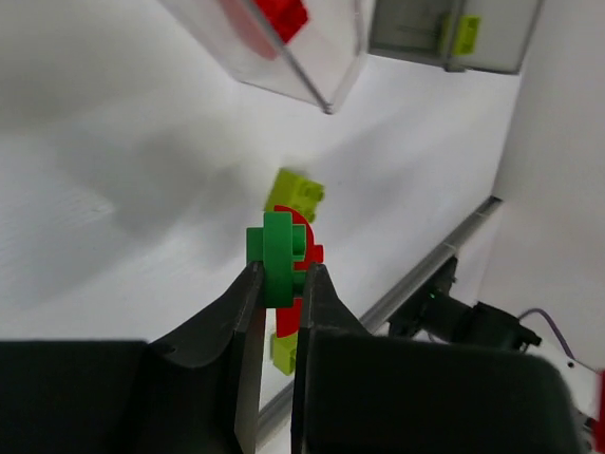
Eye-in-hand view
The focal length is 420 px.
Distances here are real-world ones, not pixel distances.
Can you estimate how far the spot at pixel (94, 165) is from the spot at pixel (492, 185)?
65.4 centimetres
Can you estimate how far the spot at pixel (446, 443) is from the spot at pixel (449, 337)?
59.3 centimetres
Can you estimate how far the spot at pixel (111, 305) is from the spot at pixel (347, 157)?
20.7 centimetres
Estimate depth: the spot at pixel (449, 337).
57.4 centimetres
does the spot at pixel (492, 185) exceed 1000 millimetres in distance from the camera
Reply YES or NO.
NO
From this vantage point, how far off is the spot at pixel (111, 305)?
21.8 centimetres
